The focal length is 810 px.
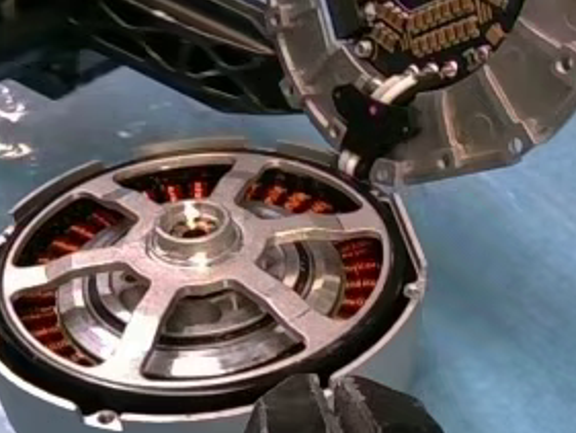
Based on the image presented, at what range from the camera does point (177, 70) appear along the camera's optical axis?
0.212 m

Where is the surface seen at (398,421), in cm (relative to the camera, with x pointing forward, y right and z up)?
(8.1, 1.1, -2.1)

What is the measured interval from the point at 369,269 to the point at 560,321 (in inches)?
2.46

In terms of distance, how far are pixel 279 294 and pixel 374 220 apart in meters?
0.030

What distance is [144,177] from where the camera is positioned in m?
0.195

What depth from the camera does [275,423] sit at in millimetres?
79

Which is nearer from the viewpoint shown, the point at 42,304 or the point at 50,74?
the point at 42,304

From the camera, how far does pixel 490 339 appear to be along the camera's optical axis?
198 mm

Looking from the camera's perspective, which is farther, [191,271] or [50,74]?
[50,74]

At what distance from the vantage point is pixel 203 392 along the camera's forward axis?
140 mm

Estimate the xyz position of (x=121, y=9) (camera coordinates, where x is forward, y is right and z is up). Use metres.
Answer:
(0.213, -0.043, 0.052)

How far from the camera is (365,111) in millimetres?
173

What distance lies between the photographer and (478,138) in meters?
0.159

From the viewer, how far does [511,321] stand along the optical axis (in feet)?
0.665

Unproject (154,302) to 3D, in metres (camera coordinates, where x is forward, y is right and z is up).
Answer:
(0.156, -0.026, -0.017)

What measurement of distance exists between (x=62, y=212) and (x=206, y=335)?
2.03 inches

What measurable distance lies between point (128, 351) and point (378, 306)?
48 mm

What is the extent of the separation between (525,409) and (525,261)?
52 mm

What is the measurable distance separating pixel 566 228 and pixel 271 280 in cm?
10.7

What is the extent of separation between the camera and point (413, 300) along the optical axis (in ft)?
0.516
